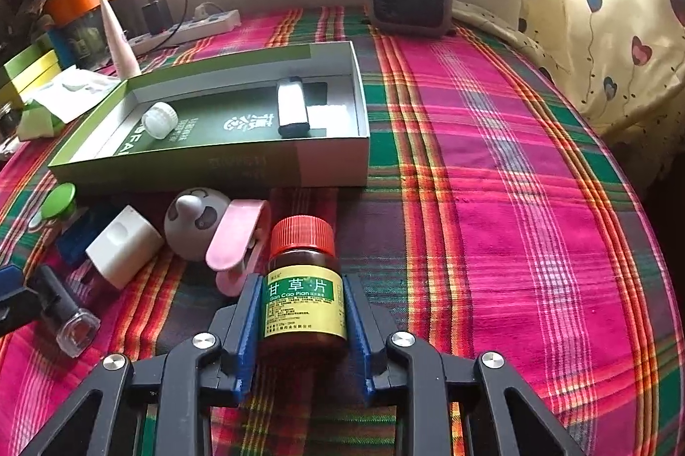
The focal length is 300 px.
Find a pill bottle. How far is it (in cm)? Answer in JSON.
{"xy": [302, 288], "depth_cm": 10.0}
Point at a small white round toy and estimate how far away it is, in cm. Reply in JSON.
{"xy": [160, 117], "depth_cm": 21.9}
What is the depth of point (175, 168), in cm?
17.0
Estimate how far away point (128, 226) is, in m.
0.148
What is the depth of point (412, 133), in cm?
19.9
